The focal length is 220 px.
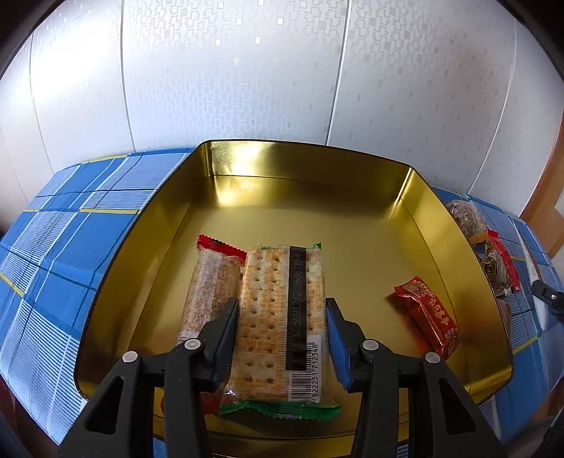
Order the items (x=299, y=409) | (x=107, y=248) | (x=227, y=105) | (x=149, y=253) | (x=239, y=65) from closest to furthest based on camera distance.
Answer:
(x=299, y=409), (x=149, y=253), (x=107, y=248), (x=239, y=65), (x=227, y=105)

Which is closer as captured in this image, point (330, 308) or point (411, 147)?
point (330, 308)

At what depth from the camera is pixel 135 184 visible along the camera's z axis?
25.5 centimetres

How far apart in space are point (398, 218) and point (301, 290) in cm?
18.8

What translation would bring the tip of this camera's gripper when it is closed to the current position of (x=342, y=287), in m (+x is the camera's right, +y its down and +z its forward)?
(0.050, 0.000, 0.038)

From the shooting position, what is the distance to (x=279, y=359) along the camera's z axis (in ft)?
0.313

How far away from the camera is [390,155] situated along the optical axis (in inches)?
13.93

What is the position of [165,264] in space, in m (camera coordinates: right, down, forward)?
(-0.099, 0.016, 0.166)

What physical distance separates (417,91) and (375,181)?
0.708ft

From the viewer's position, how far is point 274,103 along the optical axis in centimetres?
30.1

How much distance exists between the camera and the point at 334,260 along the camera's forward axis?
0.612 ft

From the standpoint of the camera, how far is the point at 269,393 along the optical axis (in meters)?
0.084

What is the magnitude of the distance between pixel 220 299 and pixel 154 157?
0.328 m

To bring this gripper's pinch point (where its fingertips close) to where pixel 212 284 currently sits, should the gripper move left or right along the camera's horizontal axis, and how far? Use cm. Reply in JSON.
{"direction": "left", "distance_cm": 3.8}

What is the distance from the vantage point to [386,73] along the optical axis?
23.9 centimetres

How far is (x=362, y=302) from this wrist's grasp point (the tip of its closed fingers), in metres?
0.072

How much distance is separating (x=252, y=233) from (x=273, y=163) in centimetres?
10.8

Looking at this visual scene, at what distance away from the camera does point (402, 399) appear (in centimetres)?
10.4

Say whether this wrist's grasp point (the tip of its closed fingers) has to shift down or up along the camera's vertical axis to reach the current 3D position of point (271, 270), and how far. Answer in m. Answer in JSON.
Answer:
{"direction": "up", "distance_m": 0.020}

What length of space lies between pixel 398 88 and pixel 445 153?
176 millimetres

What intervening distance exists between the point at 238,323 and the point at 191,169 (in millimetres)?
180

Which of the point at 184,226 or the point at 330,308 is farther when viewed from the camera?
the point at 184,226

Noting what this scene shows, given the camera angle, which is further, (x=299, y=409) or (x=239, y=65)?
(x=239, y=65)

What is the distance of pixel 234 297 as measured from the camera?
0.117 m

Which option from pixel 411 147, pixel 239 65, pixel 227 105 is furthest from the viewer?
pixel 411 147

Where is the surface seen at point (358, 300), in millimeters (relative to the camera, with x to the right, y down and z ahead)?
(62, 44, 161)

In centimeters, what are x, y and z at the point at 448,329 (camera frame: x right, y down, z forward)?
(13.2, 6.6, 12.3)
